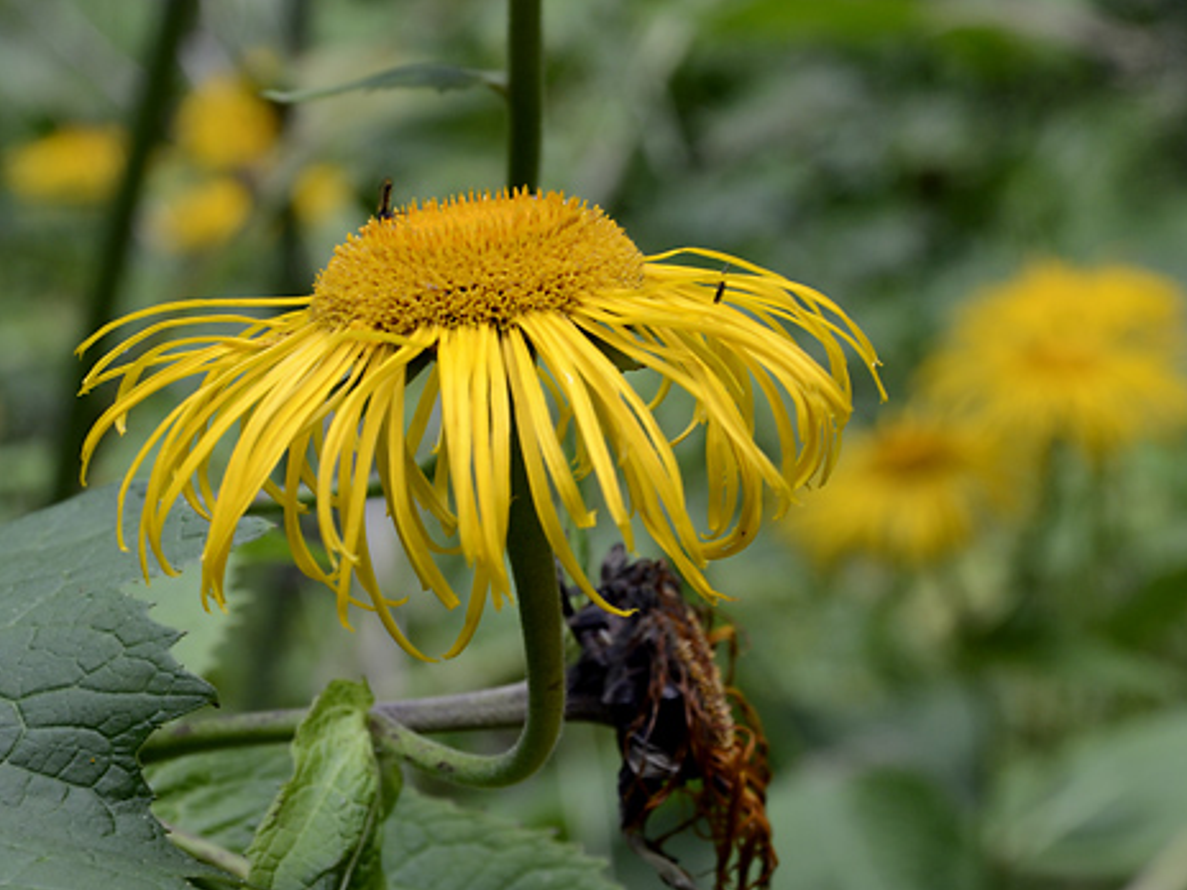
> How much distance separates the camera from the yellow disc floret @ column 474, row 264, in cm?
The yellow disc floret @ column 474, row 264 sits about 22.8 centimetres away.
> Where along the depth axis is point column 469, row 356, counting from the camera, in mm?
About 222 millimetres from the camera.
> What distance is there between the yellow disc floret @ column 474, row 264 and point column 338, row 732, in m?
0.042 metres or so.
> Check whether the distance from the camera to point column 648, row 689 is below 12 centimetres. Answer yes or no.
No.
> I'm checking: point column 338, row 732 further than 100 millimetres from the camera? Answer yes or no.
Yes.
